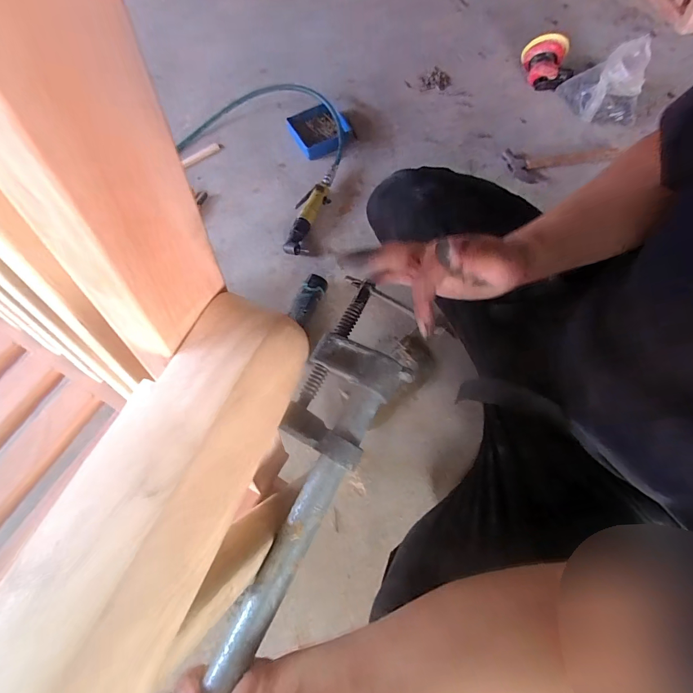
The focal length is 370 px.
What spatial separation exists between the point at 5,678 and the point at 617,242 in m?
0.488

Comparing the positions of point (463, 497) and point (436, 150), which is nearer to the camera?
point (463, 497)

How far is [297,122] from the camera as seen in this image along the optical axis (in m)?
0.986

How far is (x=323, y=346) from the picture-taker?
329mm

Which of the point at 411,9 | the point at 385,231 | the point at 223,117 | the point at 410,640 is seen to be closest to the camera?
the point at 410,640

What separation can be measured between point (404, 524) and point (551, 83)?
1.167 metres

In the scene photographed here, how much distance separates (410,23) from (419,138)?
1.556ft

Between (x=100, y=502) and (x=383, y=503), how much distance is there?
0.631 m

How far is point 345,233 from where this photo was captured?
2.952 feet

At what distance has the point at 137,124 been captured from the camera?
86 mm

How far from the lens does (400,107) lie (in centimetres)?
103.2

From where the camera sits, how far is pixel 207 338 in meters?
0.135

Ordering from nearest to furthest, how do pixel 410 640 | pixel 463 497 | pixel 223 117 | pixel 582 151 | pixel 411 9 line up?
pixel 410 640 < pixel 463 497 < pixel 582 151 < pixel 223 117 < pixel 411 9

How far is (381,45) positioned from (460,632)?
1418mm

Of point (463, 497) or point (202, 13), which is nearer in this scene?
point (463, 497)

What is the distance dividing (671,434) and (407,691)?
0.772 feet

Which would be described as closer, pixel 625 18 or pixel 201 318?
pixel 201 318

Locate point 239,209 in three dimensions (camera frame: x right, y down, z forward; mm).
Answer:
(-269, -346, 930)

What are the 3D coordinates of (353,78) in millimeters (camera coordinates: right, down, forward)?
(21, -800, 1099)

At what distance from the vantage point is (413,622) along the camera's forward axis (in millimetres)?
267

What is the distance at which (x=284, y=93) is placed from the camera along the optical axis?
1.013 meters

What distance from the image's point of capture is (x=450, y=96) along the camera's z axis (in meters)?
1.046

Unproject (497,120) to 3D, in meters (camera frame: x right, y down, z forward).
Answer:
(0.408, -0.608, 0.994)
